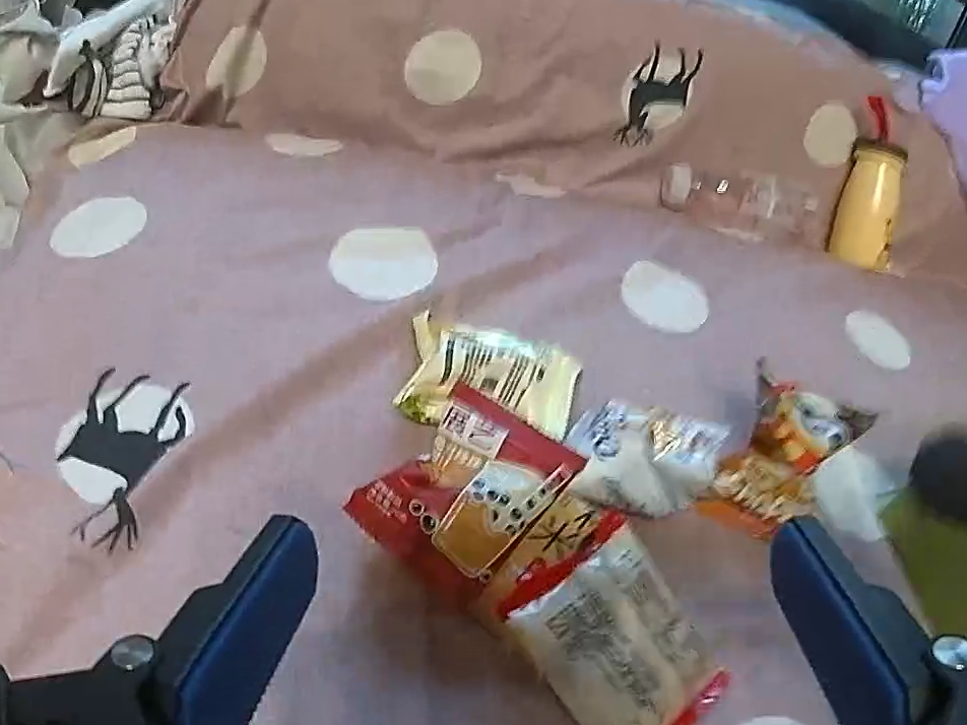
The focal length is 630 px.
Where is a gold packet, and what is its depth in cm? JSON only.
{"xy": [525, 375], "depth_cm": 30.4}
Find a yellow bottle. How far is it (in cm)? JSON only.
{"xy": [863, 223], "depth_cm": 57.5}
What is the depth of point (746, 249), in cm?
52.8
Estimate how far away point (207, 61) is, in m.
0.450
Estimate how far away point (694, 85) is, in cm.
54.2
